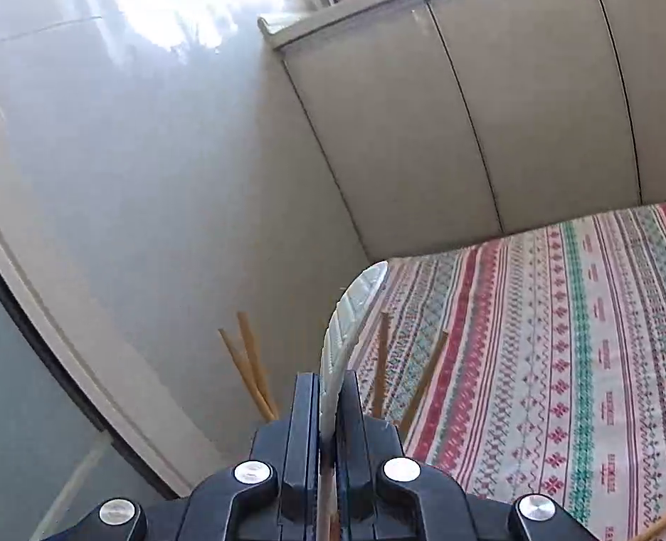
The z-distance from the camera to pixel 85,203 is 0.510 m.
Pixel 330,253 lies at roughly 1.101 m from the camera.
Out of pixel 257,176 and pixel 403,295, closest to the camera is pixel 403,295.
Pixel 360,125 is at a depth of 1.081 m.
The scene depth at pixel 457,114 is 0.981 m.
From the lens, pixel 353,273 is about 1.196 m away.
